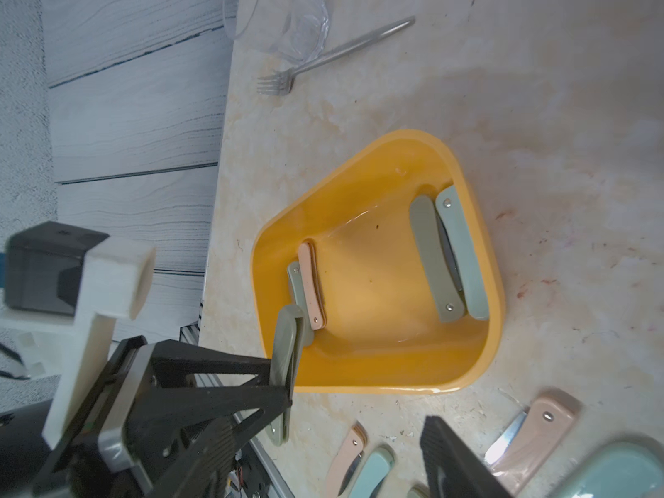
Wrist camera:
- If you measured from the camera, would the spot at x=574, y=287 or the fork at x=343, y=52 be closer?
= spot at x=574, y=287
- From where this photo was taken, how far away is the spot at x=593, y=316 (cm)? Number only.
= 17.1
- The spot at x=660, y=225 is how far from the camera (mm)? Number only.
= 154
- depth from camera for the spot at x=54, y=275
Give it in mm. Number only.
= 106
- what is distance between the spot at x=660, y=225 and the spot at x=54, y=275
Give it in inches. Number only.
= 11.5
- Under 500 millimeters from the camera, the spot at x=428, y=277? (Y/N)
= Y
